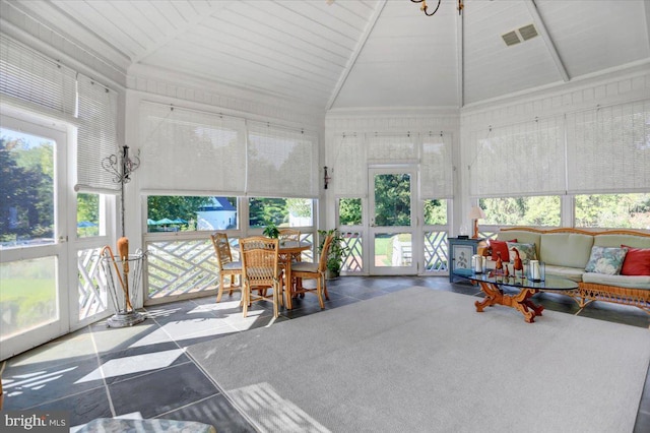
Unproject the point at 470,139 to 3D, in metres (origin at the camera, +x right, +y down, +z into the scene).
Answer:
(2.67, -1.40, 5.87)

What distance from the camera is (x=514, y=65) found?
190 inches

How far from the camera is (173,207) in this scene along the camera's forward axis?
4.45m

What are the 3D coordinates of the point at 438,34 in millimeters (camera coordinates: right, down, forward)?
(1601, -2578, 4535)

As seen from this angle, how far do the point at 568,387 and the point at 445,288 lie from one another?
2906 millimetres

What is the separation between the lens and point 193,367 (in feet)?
8.18

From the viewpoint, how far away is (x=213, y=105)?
185 inches

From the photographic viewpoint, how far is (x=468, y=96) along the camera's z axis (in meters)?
5.63

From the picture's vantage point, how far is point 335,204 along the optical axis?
6.02 meters

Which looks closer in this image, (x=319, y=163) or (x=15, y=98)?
(x=15, y=98)

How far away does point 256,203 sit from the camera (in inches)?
205

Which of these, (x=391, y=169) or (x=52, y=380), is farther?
(x=391, y=169)

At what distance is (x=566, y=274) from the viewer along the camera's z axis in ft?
13.1

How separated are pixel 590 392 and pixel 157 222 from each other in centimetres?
469

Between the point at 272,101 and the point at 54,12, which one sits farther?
the point at 272,101

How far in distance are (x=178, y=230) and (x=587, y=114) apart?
6083 millimetres

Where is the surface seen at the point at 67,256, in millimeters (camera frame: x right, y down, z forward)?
(-2581, 402, 3215)

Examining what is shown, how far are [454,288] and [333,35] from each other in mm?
4132

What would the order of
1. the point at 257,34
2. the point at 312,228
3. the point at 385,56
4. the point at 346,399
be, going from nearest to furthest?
the point at 346,399 → the point at 257,34 → the point at 385,56 → the point at 312,228

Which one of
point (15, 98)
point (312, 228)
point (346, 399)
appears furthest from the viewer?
point (312, 228)

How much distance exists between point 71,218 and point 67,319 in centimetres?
102

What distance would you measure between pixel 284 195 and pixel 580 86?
4.74 m

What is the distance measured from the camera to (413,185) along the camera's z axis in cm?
601
